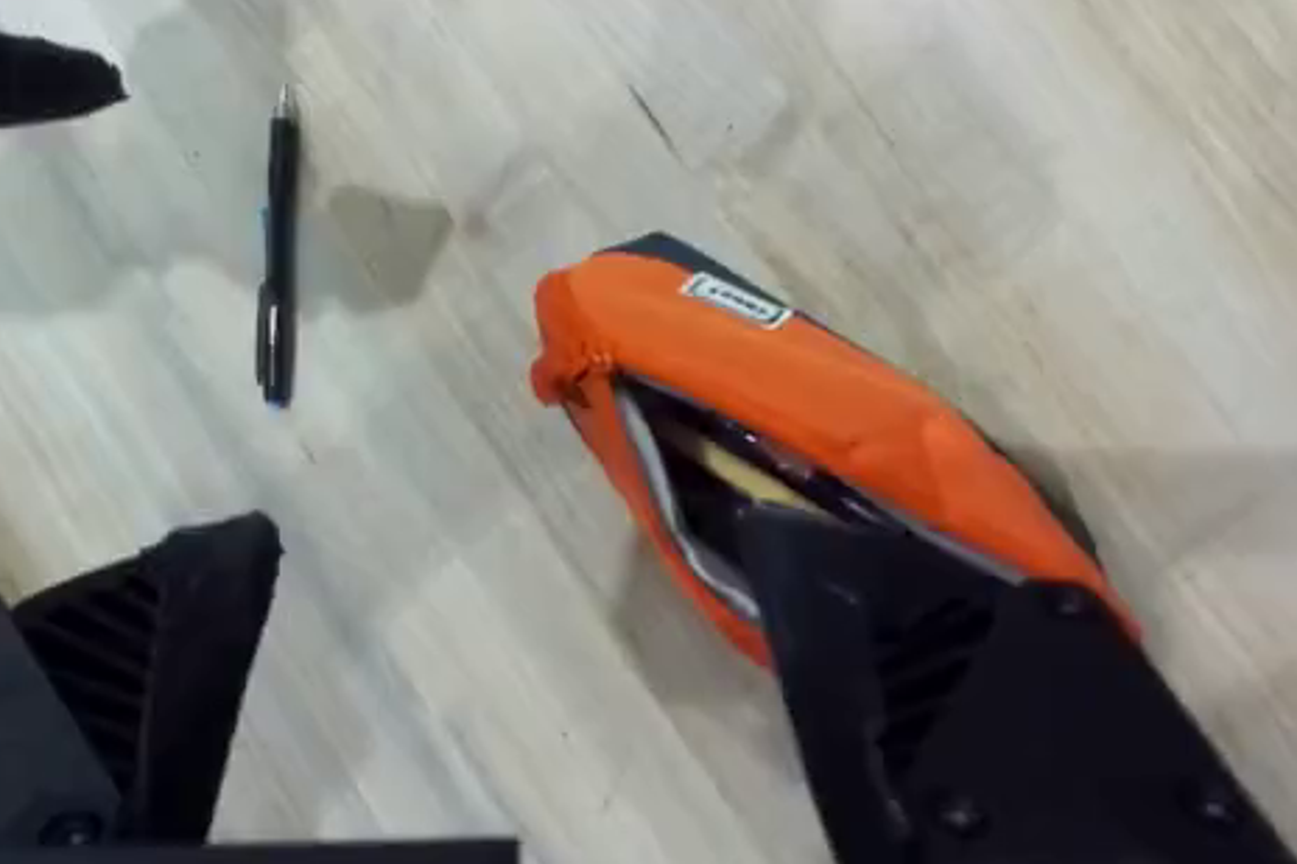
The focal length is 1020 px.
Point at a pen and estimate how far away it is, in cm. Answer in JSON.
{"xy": [283, 127], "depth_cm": 46.1}
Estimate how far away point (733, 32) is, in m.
0.400
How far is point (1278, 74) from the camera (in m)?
0.342
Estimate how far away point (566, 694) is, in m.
0.439
